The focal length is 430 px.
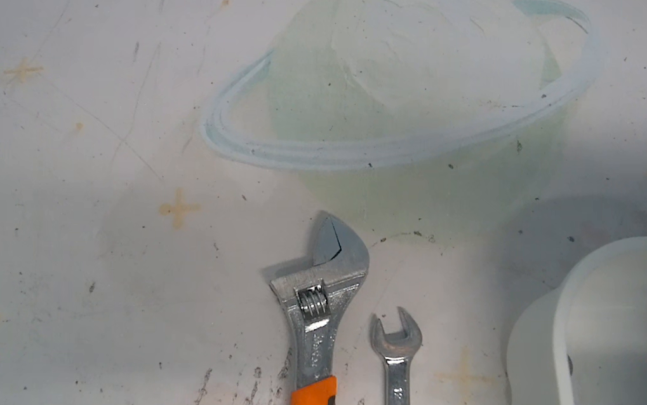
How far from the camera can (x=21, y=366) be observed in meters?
0.210

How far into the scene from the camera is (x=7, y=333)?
0.216 metres

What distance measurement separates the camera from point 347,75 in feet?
0.958

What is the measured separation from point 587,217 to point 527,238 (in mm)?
42

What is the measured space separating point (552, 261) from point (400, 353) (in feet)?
0.353

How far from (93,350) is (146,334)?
0.029 m

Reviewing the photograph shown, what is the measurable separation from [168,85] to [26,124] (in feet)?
0.288

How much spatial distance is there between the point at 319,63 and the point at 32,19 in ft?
0.628

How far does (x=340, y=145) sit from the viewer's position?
0.895ft

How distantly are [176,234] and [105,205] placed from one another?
45 mm

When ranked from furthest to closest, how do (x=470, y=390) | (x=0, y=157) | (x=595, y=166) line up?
(x=595, y=166), (x=0, y=157), (x=470, y=390)

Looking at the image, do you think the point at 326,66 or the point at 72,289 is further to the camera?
the point at 326,66

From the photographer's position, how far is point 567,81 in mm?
305

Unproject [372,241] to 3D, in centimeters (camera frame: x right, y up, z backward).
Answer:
(2.8, -2.4, -25.1)

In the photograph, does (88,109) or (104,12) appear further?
(104,12)

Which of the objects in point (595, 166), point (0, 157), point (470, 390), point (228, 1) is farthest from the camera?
point (228, 1)

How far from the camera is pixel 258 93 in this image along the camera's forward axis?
0.926ft

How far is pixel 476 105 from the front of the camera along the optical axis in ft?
0.956

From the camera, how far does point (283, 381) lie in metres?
0.218

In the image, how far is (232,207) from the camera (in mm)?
252

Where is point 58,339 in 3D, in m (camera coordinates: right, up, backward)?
(-0.143, -0.069, -0.217)

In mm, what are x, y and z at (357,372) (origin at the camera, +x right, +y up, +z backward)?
(18, -88, -224)

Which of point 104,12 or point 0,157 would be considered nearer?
point 0,157
